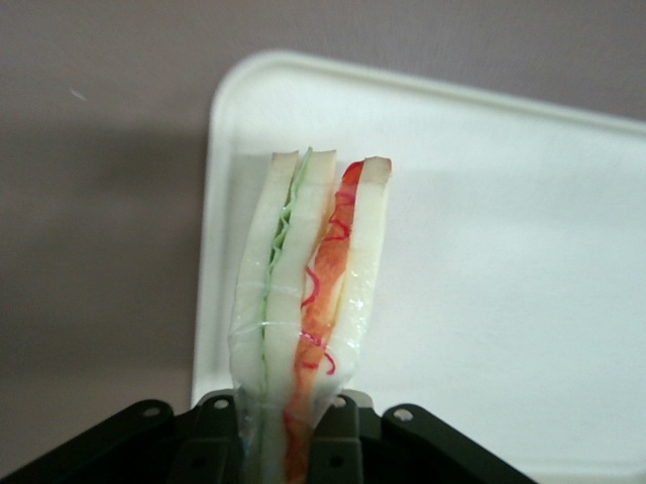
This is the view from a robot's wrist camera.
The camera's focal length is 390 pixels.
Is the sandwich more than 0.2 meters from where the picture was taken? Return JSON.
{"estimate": false}
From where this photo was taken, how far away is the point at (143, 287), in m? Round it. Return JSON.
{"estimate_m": 0.22}
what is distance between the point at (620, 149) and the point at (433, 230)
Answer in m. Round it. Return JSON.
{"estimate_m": 0.12}
